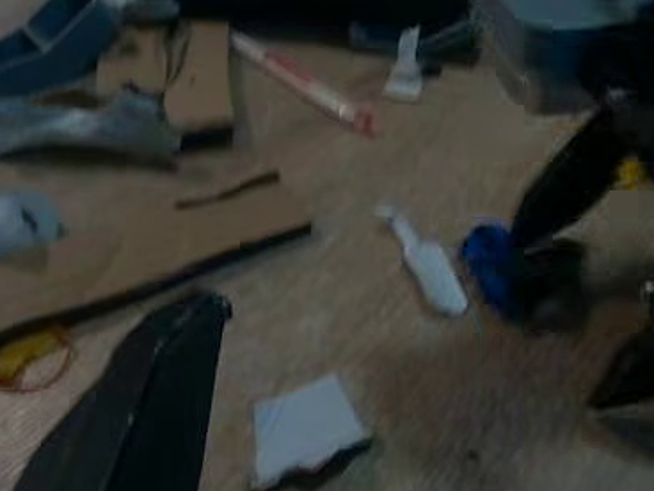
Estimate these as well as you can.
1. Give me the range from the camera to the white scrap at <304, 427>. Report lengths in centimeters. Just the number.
25.5
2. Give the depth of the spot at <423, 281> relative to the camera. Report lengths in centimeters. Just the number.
29.6
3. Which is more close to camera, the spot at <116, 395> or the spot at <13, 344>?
spot at <116, 395>
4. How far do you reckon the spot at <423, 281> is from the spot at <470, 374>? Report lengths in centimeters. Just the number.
4.5
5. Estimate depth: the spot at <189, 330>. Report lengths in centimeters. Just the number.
9.4
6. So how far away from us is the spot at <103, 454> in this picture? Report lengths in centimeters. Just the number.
7.2
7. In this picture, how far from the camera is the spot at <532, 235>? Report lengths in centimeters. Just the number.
29.3
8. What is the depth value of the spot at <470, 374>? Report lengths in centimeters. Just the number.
26.8
